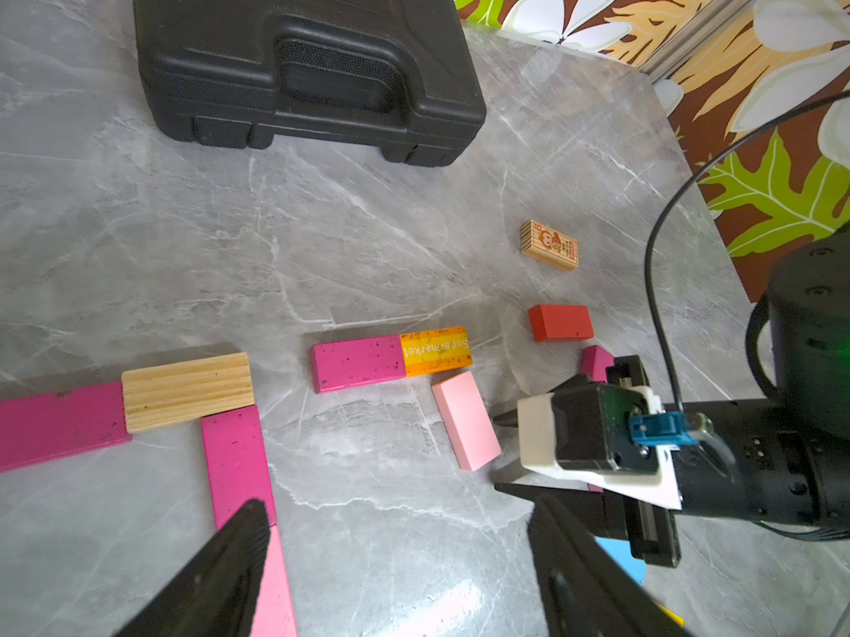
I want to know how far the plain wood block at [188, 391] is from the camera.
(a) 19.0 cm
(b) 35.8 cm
(a)
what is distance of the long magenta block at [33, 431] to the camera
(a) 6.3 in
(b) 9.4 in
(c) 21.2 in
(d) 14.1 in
(a)
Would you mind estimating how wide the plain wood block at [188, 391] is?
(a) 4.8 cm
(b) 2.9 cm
(b)
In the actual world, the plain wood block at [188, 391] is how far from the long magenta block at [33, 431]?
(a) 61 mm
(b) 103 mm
(a)
